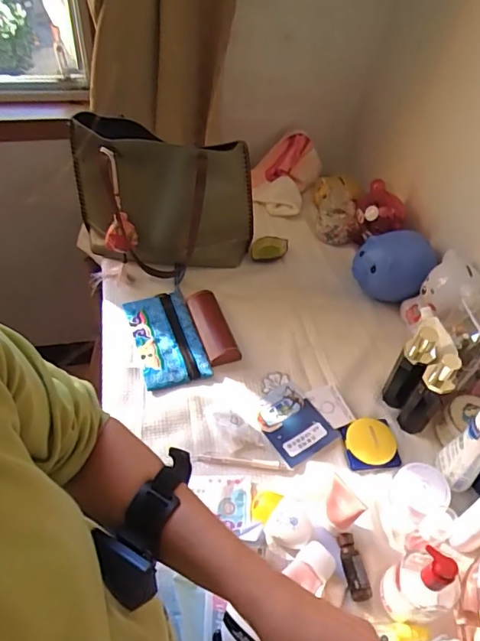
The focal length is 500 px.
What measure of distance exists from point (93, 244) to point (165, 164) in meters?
0.294

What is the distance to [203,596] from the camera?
2.066ft

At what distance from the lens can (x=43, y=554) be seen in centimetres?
27.2

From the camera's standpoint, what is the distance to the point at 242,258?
3.465 ft

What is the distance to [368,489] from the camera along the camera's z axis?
75.3 cm

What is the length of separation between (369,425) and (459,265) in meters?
0.324

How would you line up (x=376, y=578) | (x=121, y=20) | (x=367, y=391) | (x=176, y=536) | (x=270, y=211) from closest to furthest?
(x=176, y=536) → (x=376, y=578) → (x=367, y=391) → (x=121, y=20) → (x=270, y=211)

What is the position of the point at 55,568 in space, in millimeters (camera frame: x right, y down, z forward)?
(-103, 139, 278)

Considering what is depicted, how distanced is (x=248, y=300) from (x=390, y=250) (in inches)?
11.20

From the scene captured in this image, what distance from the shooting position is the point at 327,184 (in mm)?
1126

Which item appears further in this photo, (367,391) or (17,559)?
(367,391)

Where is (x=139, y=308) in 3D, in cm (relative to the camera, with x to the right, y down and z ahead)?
(-18.9, -2.2, 93.7)

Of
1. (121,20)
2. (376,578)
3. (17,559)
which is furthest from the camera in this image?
(121,20)

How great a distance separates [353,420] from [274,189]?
603 mm

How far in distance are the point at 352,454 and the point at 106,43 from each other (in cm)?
94.1

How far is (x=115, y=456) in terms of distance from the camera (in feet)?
1.430

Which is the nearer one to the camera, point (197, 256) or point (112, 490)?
point (112, 490)

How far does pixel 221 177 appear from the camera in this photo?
33.82 inches

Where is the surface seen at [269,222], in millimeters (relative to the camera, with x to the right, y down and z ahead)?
(68, -228, 1158)

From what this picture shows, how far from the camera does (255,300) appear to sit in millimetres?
995

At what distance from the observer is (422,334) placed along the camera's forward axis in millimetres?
744

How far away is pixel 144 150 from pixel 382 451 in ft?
2.021
